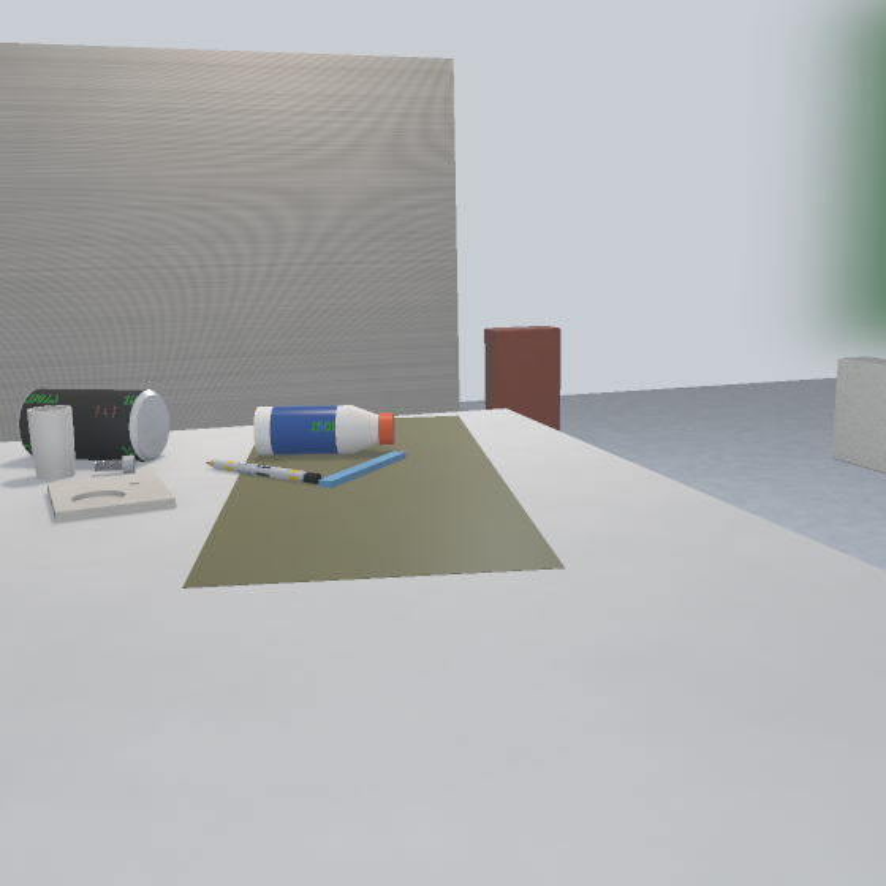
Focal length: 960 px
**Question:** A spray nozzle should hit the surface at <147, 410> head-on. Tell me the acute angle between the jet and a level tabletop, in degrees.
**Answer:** 1

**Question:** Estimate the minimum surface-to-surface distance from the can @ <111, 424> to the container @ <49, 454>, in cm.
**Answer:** 2

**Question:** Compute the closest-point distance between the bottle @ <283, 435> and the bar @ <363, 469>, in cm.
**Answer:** 1

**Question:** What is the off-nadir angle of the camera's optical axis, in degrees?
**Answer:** 79

